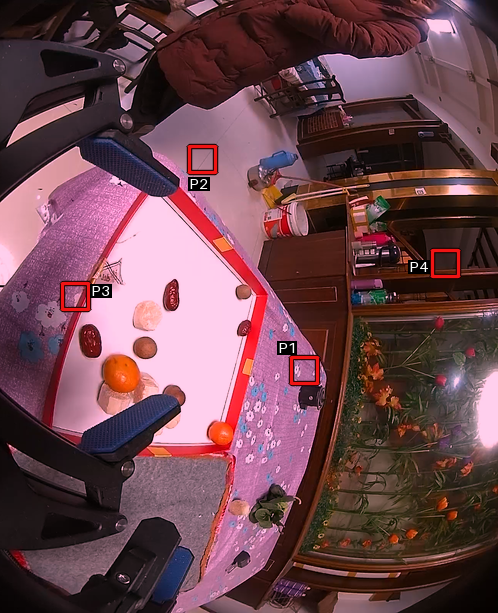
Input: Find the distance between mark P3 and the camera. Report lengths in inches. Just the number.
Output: 6.2
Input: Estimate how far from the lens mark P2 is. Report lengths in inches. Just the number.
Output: 55.8
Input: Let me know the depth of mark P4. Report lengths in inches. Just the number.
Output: 131.0
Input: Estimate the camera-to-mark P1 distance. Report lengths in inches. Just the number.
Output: 24.5
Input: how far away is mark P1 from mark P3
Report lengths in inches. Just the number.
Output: 23.3
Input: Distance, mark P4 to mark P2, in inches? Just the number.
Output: 179.0
